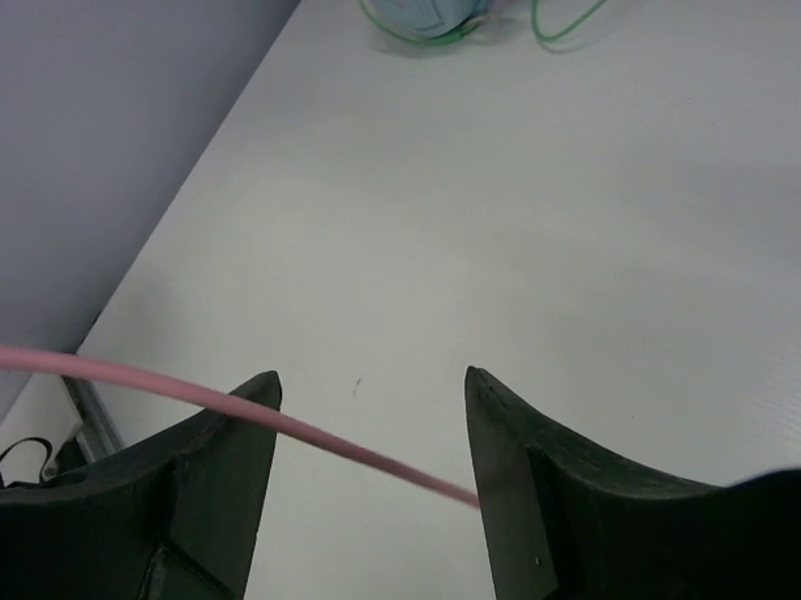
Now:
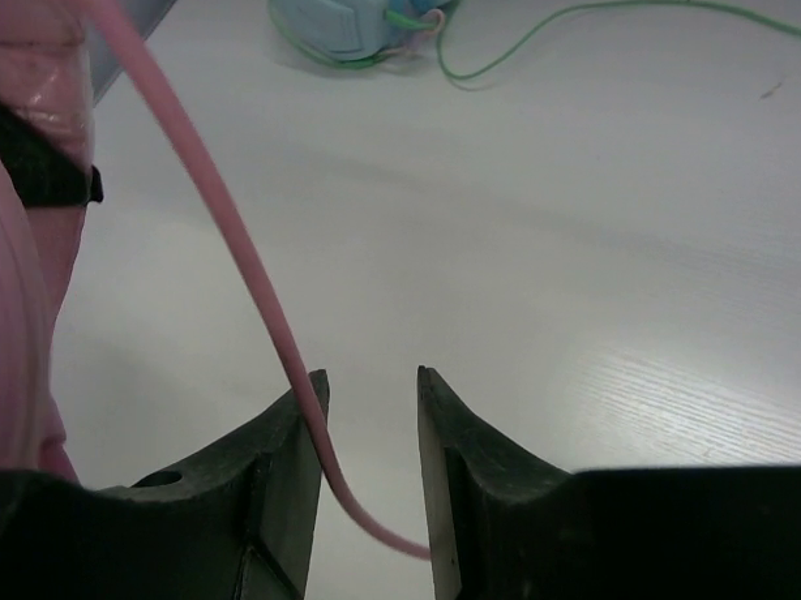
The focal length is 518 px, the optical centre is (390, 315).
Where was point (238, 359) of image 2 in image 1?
[295, 358]
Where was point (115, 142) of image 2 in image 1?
[239, 144]
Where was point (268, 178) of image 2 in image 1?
[347, 172]
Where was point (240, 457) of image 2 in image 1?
on the gripper
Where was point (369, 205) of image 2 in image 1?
[433, 199]
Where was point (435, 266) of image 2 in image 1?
[487, 270]
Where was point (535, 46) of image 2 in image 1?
out of view
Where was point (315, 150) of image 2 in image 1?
[392, 140]
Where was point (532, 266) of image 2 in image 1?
[599, 273]
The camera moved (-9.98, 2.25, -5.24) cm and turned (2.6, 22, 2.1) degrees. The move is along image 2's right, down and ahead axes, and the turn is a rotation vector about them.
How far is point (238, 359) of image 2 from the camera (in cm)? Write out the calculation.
Match in image 1: (295, 358)
Lens distortion: small
With the camera's turn undone = (295, 358) rotated by (-2.6, -22, -2.1) degrees = (63, 399)
Shift in x = 63 − 238 = -175 px
Pixels from centre = 63 − 390 = -327 px
Depth = (focal length × move right − pixels from centre × move ahead) / shift = (518 × (-9.98) − (-327) × (-5.24)) / (-175) = (-5169.64 − 1713.48) / (-175) = -6883.12 / (-175) = 39.3 cm
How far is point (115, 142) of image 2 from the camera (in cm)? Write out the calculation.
Match in image 1: (239, 144)
Lens distortion: small
With the camera's turn undone = (239, 144) rotated by (-2.6, -22, -2.1) degrees = (-21, 146)
Shift in x = -21 − 115 = -136 px
Pixels from centre = -21 − 390 = -411 px
Depth = (focal length × move right − pixels from centre × move ahead) / shift = (518 × (-9.98) − (-411) × (-5.24)) / (-136) = (-5169.64 − 2153.64) / (-136) = -7323.28 / (-136) = 53.8 cm
